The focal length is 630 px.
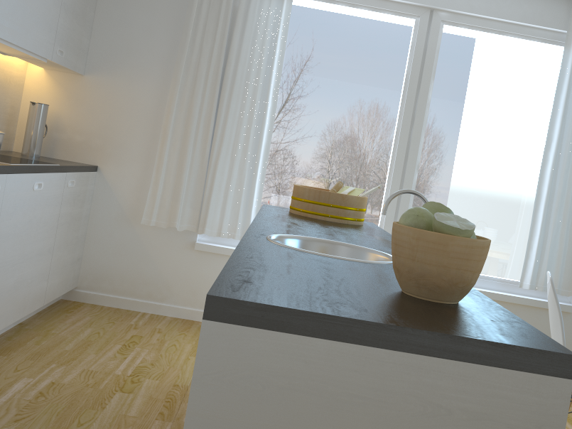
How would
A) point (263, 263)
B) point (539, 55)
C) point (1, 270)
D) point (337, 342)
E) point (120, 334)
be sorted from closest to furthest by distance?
point (337, 342), point (263, 263), point (1, 270), point (120, 334), point (539, 55)

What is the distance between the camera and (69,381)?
3.05 meters

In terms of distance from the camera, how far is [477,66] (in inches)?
175

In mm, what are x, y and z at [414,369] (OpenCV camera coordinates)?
(204, 246, 1009)

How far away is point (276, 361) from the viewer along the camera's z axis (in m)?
1.01

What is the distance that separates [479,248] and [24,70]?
3.92 meters

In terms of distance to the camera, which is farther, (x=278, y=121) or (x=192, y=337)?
(x=278, y=121)

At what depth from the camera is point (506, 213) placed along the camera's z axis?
4516 millimetres

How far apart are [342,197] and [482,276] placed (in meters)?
2.03

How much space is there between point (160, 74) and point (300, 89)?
0.98 m

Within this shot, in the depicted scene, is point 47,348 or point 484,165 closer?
point 47,348

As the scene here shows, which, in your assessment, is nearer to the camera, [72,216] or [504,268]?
[72,216]

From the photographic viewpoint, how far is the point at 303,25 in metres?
4.42

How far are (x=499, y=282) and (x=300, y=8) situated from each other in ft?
7.98

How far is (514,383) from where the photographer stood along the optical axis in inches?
39.7

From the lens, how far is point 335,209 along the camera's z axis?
9.72ft

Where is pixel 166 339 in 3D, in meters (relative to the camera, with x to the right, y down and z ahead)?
(-0.73, 0.76, 3.95)

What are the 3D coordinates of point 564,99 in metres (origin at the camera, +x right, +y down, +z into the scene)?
(1.95, -0.80, 4.29)

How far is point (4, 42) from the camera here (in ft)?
10.5

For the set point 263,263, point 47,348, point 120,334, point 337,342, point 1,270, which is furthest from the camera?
point 120,334

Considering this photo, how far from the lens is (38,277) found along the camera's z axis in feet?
12.1

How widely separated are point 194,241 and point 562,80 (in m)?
2.83

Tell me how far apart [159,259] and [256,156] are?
992 mm
